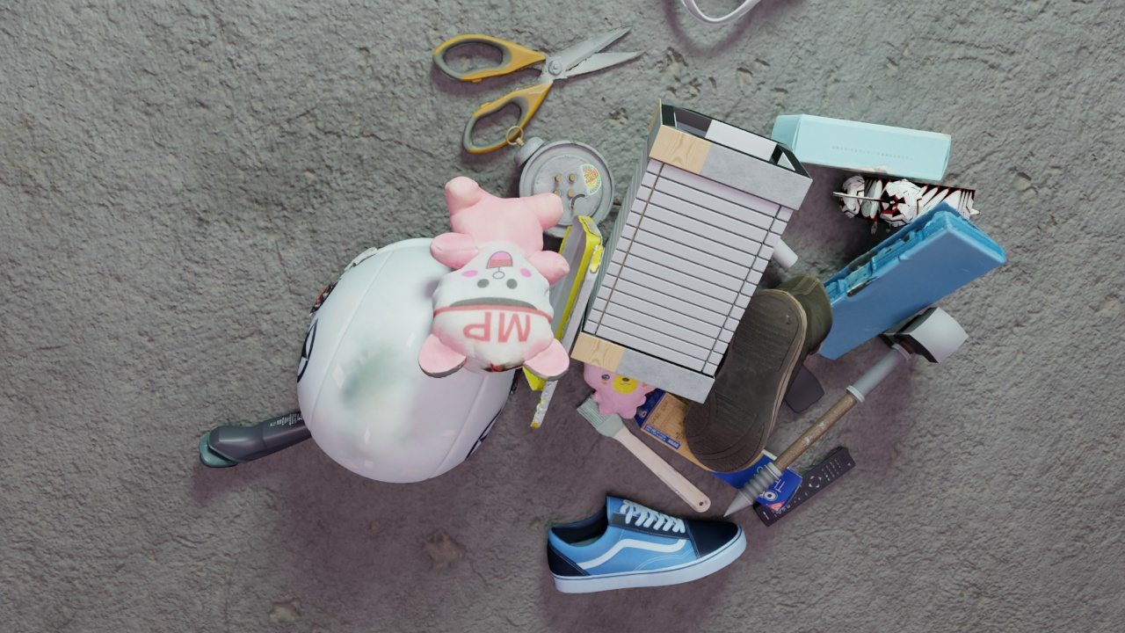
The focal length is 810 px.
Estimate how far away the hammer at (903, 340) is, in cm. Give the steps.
Edges: (724, 517), (967, 334)
Physical size parallel to the image plane: about 34.3 cm
Size in the image = sqrt((967 - 724)^2 + (517 - 334)^2) = 304 px
Depth = focal length * physical size / size in the image = 810 * 34.3 / 304 = 91.4 cm
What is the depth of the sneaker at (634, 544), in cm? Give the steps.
Edges: (546, 551), (744, 532)
Physical size parallel to the image plane: about 23.9 cm
Size in the image = sqrt((744 - 546)^2 + (551 - 532)^2) = 199 px
Depth = focal length * physical size / size in the image = 810 * 23.9 / 199 = 97.3 cm
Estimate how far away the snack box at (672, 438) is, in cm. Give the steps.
Edges: (643, 403), (792, 495)
Physical size parallel to the image plane: about 20.9 cm
Size in the image = sqrt((792 - 643)^2 + (495 - 403)^2) = 175 px
Depth = focal length * physical size / size in the image = 810 * 20.9 / 175 = 96.7 cm
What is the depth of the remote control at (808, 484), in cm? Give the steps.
Edges: (758, 517), (850, 453)
Physical size parallel to the image plane: about 14.0 cm
Size in the image = sqrt((850 - 758)^2 + (517 - 453)^2) = 112 px
Depth = focal length * physical size / size in the image = 810 * 14.0 / 112 = 101.2 cm
